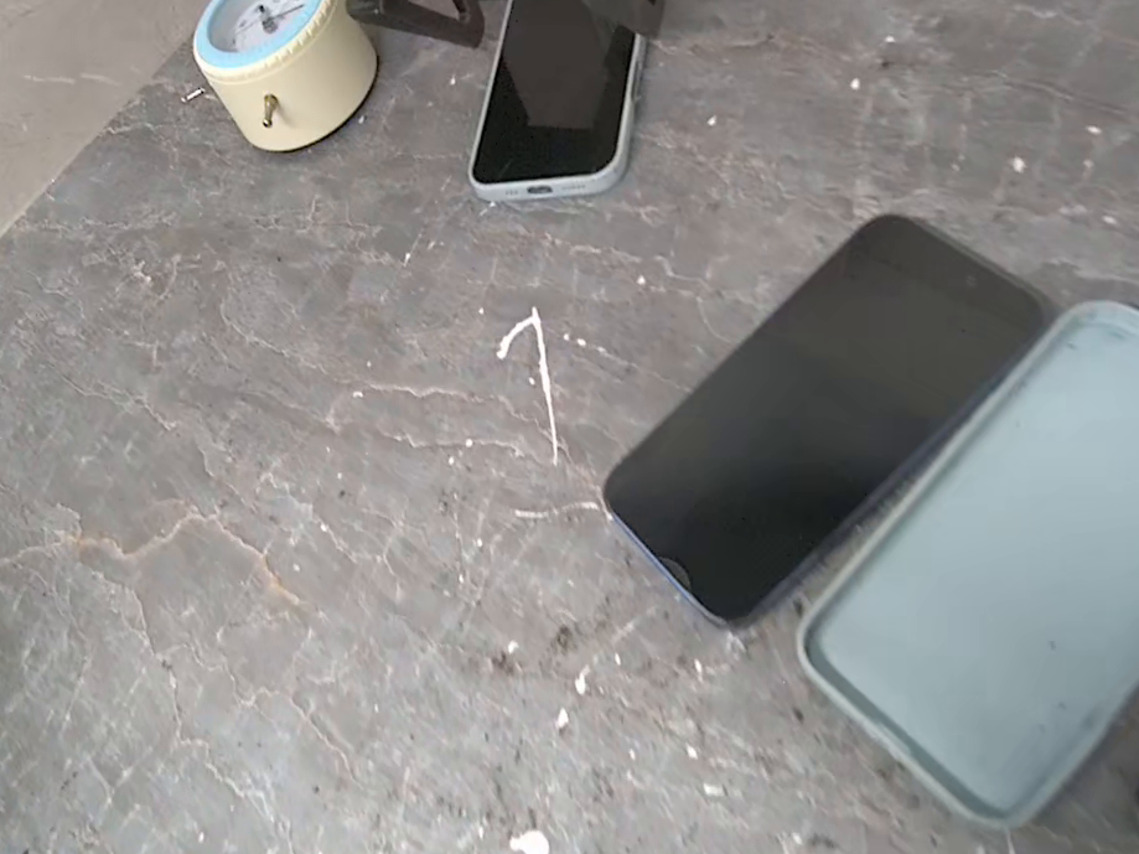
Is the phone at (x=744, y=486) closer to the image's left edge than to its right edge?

no

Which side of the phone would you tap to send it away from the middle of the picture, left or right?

left

